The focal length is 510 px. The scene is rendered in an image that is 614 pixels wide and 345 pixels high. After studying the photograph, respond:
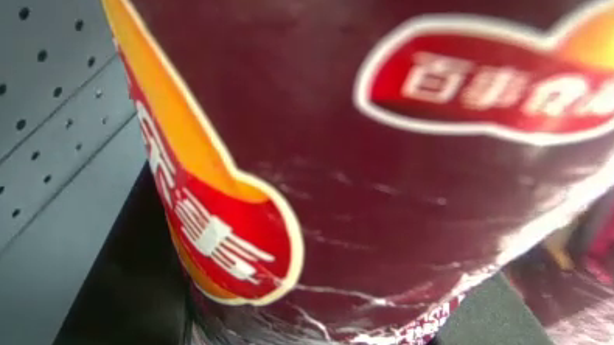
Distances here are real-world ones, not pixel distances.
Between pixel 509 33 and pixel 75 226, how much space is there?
29.0cm

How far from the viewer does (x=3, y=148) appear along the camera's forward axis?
220 mm

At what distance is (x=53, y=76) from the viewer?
22.8 centimetres

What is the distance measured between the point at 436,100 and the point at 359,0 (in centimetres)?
1.0

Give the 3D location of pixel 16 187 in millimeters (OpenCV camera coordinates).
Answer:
(-148, 8, 241)

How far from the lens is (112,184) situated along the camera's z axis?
0.992ft

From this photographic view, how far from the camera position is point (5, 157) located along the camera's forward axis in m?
0.224

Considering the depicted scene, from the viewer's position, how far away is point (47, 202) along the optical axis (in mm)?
271

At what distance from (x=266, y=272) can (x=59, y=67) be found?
21.4cm

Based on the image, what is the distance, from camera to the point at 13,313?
10.00 inches

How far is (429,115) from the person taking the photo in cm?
4.2

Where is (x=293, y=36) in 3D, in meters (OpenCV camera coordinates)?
(-0.001, -0.010, 0.038)

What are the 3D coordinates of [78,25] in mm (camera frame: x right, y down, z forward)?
(-110, -71, 230)

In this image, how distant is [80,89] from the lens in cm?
25.2

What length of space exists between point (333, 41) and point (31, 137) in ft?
0.786

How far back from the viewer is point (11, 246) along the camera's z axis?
0.844 feet

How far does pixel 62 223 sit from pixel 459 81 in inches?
11.17
